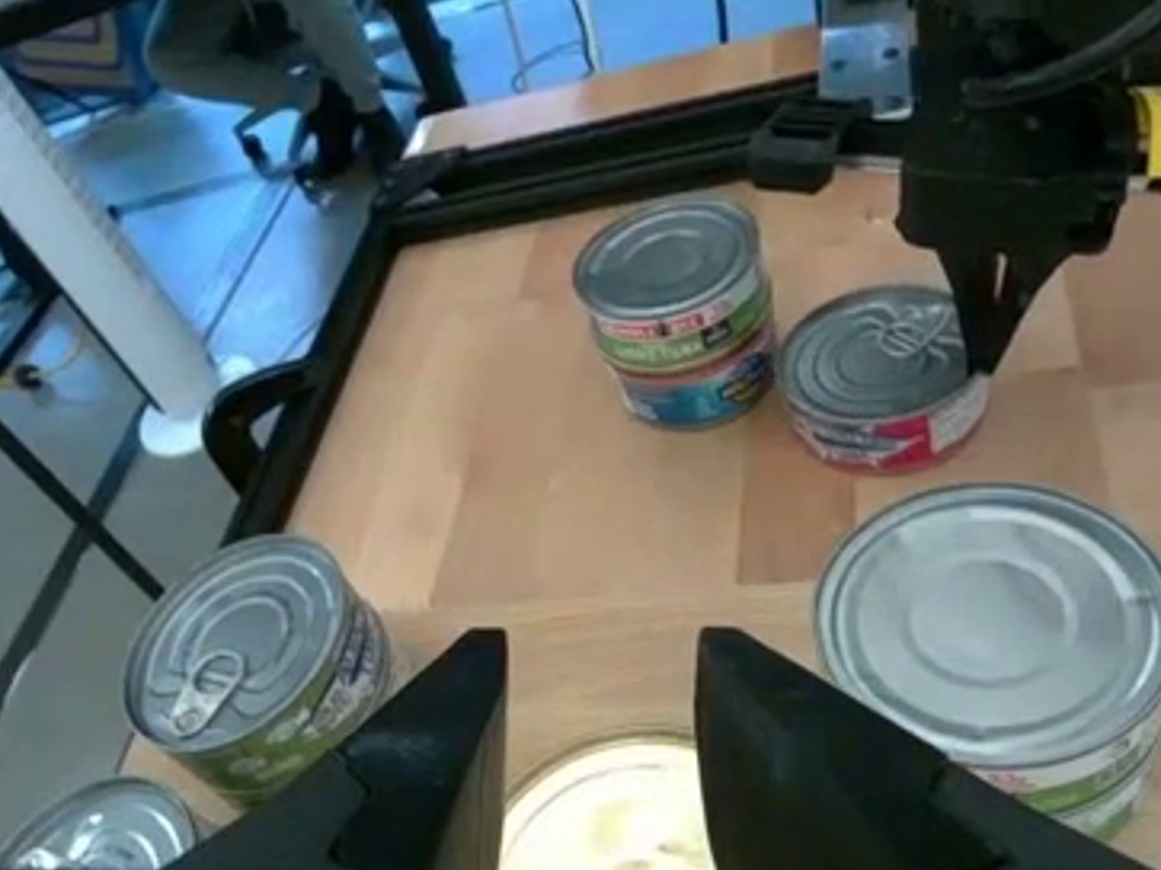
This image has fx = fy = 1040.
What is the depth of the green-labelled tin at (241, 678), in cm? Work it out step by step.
Actual size ≈ 7.7 cm
Edges: (164, 747), (346, 586)
Size in pixels = √((346 − 164)² + (747 − 586)²) = 243 px
Distance from the camera = focal length × actual size / size in pixels = 1040 × 7.7 / 243 = 33.0 cm
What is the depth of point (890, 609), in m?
0.271
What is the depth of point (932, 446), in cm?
42.3
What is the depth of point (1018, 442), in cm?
42.4
